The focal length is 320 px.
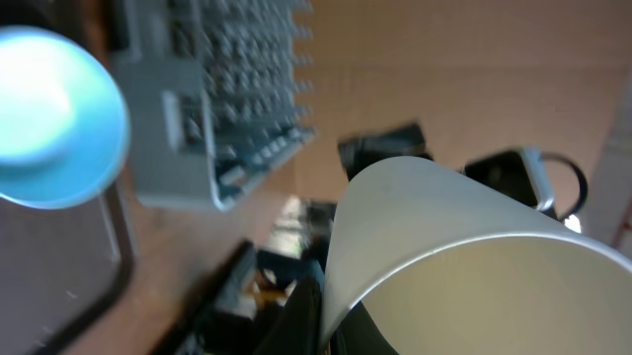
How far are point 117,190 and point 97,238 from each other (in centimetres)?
5.1

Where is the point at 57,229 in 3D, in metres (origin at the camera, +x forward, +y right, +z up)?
(0.280, -0.230, -0.045)

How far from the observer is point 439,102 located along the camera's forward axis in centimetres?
79.5

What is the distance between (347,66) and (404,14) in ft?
0.569

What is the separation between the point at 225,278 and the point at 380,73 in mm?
586

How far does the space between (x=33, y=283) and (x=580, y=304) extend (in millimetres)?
363

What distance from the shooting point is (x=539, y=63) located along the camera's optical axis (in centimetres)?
72.4

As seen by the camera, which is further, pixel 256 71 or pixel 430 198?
pixel 256 71

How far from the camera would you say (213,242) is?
1.798ft

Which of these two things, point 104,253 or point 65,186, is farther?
point 104,253

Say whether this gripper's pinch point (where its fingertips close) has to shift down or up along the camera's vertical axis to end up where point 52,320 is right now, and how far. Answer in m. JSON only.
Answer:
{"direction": "down", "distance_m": 0.094}

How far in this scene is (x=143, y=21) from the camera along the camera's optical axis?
29.9 cm

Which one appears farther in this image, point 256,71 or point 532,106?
point 532,106

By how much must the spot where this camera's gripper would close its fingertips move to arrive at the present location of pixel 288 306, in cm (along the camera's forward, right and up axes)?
(-2.0, -0.6, 0.4)

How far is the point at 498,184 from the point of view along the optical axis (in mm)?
207

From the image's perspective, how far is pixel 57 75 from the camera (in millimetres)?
249

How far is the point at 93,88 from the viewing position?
0.262 metres

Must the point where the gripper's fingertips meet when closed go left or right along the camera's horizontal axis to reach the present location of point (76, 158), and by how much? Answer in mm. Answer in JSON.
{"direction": "left", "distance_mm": 204}

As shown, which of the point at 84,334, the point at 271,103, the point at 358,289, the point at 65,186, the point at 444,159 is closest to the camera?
the point at 358,289

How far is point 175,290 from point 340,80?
0.605m

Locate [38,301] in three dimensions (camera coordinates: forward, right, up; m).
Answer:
(0.269, -0.238, -0.105)

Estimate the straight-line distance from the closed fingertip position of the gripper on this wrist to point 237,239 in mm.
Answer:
572

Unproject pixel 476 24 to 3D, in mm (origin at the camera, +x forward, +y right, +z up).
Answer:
(716, 356, 347)

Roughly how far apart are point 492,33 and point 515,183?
671 mm

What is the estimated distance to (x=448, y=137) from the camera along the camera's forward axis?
2.706 feet

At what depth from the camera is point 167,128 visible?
331mm

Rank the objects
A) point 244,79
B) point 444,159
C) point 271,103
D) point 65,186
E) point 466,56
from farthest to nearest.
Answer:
1. point 444,159
2. point 466,56
3. point 271,103
4. point 244,79
5. point 65,186
